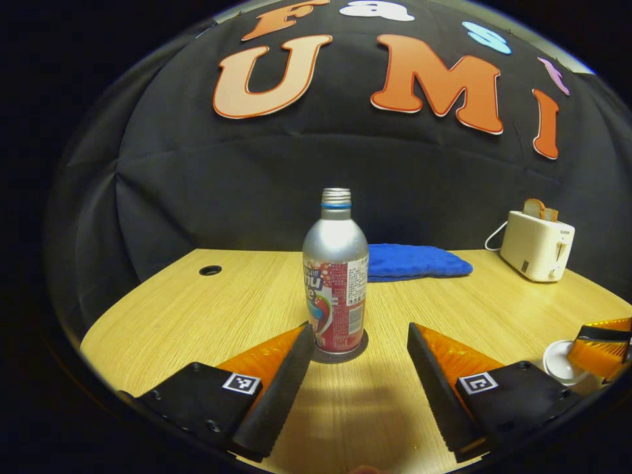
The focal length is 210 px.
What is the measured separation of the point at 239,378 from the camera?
0.071 metres

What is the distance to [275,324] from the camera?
22.0cm

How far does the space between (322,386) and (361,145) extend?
385 mm

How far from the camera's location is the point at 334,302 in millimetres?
150

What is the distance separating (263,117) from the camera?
320 millimetres

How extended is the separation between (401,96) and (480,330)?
0.431 metres

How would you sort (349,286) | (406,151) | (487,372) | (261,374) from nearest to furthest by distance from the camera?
1. (487,372)
2. (261,374)
3. (349,286)
4. (406,151)

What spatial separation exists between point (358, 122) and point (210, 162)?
0.960ft

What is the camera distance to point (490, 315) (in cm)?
18.0

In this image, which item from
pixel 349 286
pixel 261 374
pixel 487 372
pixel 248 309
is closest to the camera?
pixel 487 372

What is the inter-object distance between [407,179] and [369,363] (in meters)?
0.342

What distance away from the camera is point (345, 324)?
0.158 meters

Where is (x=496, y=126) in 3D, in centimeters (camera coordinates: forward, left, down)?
(26.5, -36.9, -28.3)

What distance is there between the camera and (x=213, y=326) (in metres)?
0.211

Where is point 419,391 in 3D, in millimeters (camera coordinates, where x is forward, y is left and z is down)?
(111, -74, 143)

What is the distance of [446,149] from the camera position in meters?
0.315

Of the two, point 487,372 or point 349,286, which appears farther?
point 349,286

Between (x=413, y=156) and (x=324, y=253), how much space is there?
0.309 meters

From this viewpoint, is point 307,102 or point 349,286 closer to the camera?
point 349,286

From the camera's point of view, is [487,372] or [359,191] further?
[359,191]

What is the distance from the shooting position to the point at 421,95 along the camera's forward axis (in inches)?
10.69

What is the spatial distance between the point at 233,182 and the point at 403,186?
323mm

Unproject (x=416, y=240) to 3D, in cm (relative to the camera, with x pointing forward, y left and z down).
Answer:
(40.2, -20.7, 0.8)
